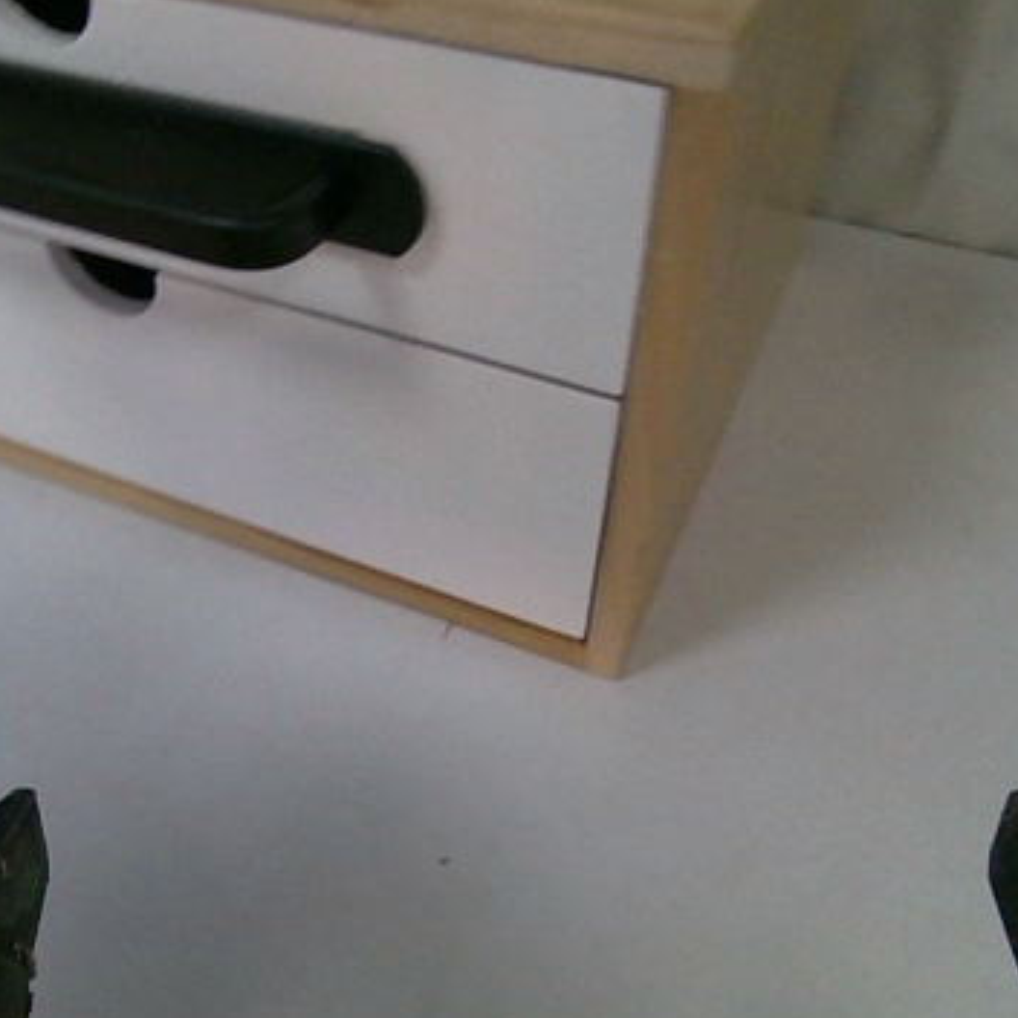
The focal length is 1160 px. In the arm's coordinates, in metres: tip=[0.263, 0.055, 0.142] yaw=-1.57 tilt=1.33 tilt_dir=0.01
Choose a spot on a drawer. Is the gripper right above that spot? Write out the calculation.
Drawer: at (516, 177)
Going straight down, the gripper lands: below the image
Error right in the image ≈ 0.015 m
Error up in the image ≈ 0.183 m
Image right, in the arm's axes = (cos(yaw), sin(yaw)) = (cos(-1.57), sin(-1.57)) = (0.001, -1.000)
Image up, in the arm's axes = (-sin(yaw), cos(yaw)) = (1.000, 0.001)
Move = error right · image right + error up · image up = 0.015 · (0.001, -1.000) + 0.183 · (1.000, 0.001) = (0.183, -0.015) m
New position = tip + move = (0.263, 0.055) + (0.183, -0.015) = (0.446, 0.040) m
Distance to move = √(0.183² + (-0.015)²) = 0.184 m
Lined up (within 0.02 m)? 0.184 ≥ 0.02, so no
